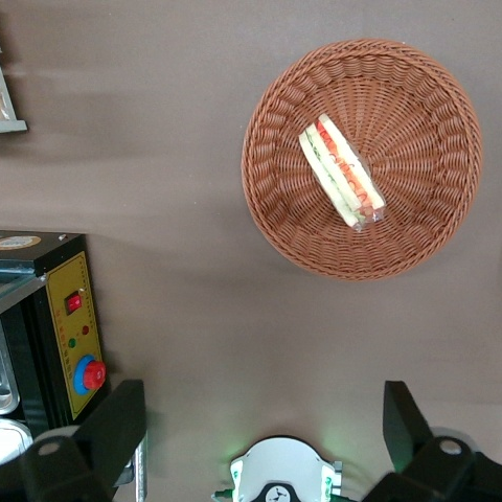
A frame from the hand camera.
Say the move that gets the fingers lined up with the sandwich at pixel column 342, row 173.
Right by 6.5 cm / up by 9.6 cm

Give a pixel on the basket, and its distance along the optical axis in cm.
column 275, row 200, 54.9 cm

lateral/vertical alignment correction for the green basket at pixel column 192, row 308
This image doesn't seem to have a green basket in it.

